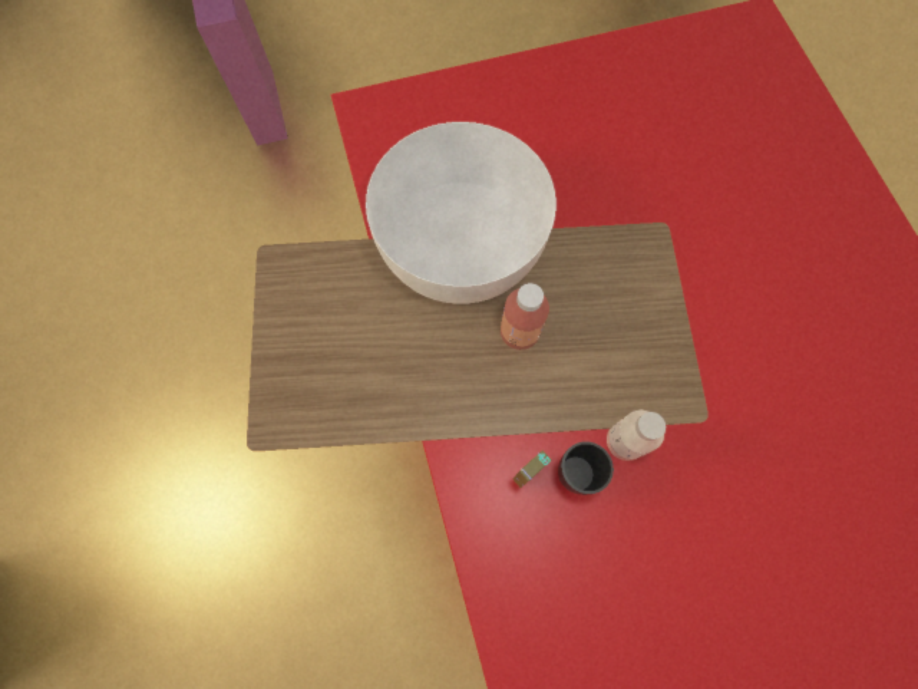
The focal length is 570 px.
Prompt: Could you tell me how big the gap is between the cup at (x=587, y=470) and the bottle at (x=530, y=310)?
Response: 5.7 in.

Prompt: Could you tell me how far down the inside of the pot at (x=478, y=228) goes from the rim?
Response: 4.0 in.

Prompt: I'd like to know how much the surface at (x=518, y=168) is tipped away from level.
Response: 80°.

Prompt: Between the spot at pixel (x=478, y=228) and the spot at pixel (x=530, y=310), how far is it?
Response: 8.2 in.

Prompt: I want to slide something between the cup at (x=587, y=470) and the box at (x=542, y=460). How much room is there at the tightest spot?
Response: 0.6 in.

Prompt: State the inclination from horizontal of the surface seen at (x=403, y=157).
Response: 86°.

